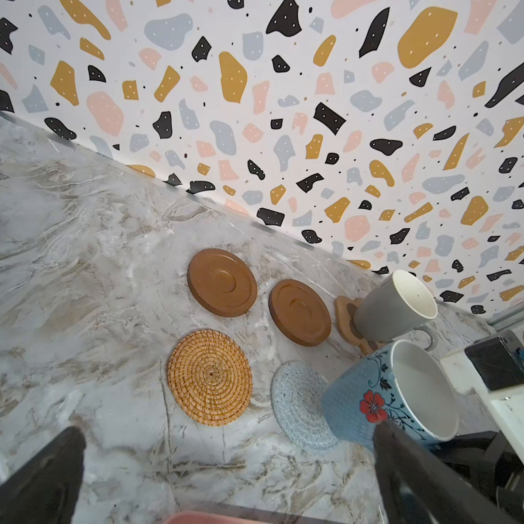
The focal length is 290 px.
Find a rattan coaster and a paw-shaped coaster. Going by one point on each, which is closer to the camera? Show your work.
Rattan coaster: pixel (209, 378), depth ~ 34.7 cm
Paw-shaped coaster: pixel (343, 312), depth ~ 51.1 cm
Compare the depths: 34.7 < 51.1
Closer to the camera: rattan coaster
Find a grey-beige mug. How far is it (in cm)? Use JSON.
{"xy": [394, 308], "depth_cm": 43.0}
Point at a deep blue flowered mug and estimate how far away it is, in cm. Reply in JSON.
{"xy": [388, 400], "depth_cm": 24.9}
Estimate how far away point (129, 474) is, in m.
0.270
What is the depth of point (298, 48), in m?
0.397
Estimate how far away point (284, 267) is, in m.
0.524
